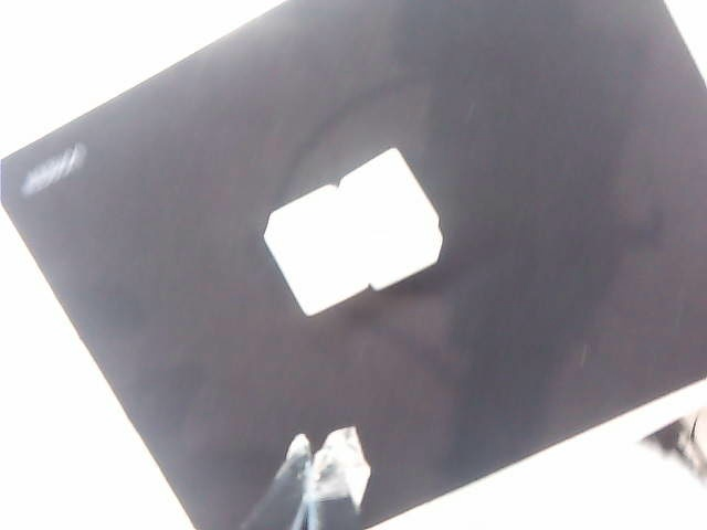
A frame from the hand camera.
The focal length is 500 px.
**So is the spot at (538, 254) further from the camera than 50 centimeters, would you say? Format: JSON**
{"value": false}

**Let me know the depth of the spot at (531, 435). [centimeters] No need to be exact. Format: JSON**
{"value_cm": 27}

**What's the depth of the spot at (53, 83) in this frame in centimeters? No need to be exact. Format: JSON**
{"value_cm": 27}

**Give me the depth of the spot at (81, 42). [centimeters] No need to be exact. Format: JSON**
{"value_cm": 27}

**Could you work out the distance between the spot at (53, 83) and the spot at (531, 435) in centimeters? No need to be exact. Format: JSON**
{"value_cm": 32}

